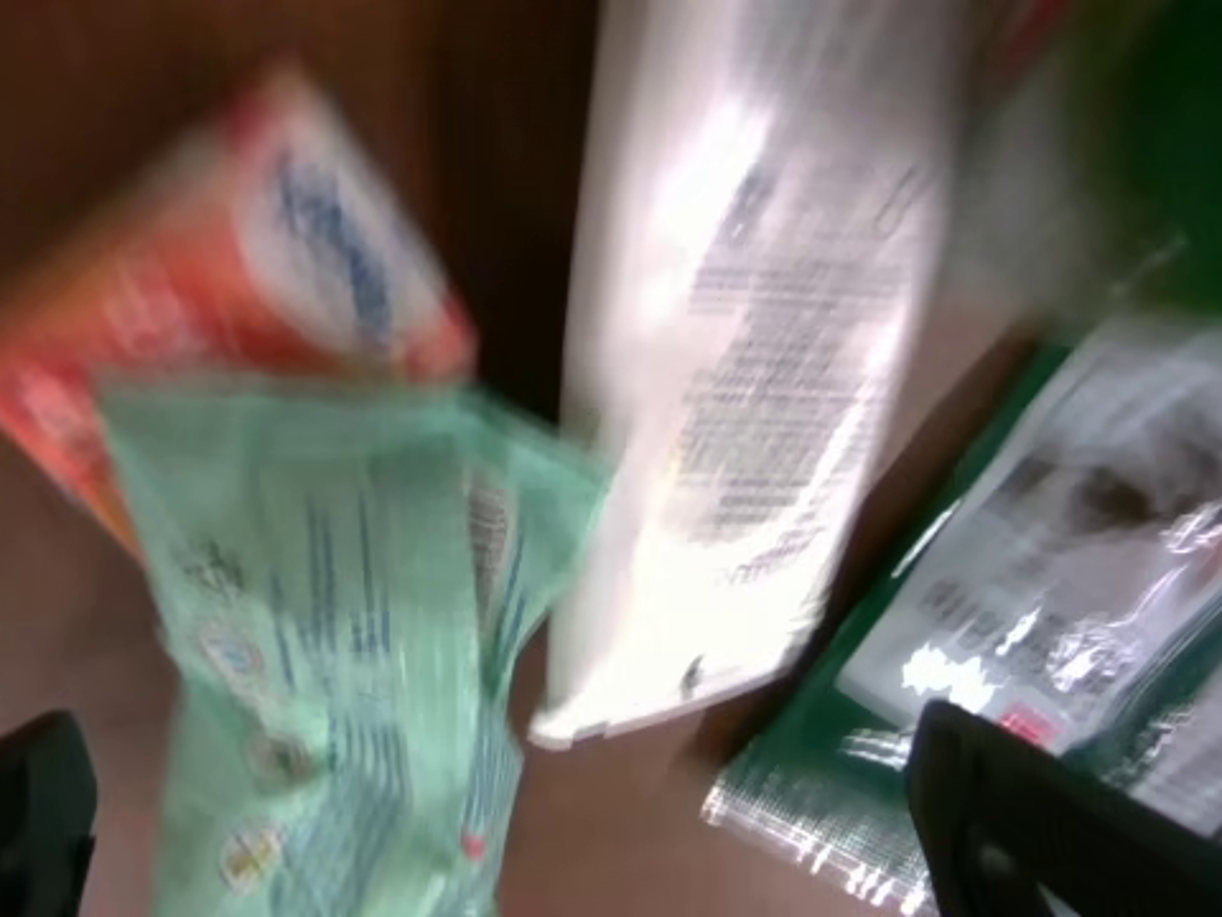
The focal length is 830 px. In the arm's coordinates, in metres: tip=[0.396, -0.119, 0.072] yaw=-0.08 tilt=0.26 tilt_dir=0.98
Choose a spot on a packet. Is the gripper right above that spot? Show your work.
Packet: pixel (360, 518)
Spot straight below the gripper: (469, 613)
Gap right in the image ≈ -0.017 m
Gap up in the image ≈ 0.016 m
Image right, in the arm's axes = (cos(yaw), sin(yaw)) = (cos(-0.08), sin(-0.08)) = (0.997, -0.080)
Image up, in the arm's axes = (-sin(yaw), cos(yaw)) = (0.080, 0.997)
Move = gap right × image right + gap up × image up = -0.017 × (0.997, -0.080) + 0.016 × (0.080, 0.997) = (-0.016, 0.017) m
Target = tip + move = (0.396, -0.119) + (-0.016, 0.017) = (0.380, -0.102) m
Distance to move = √((-0.016)² + 0.017²) = 0.023 m
Lined up (within 0.02 m)? 0.023 ≥ 0.02, so no
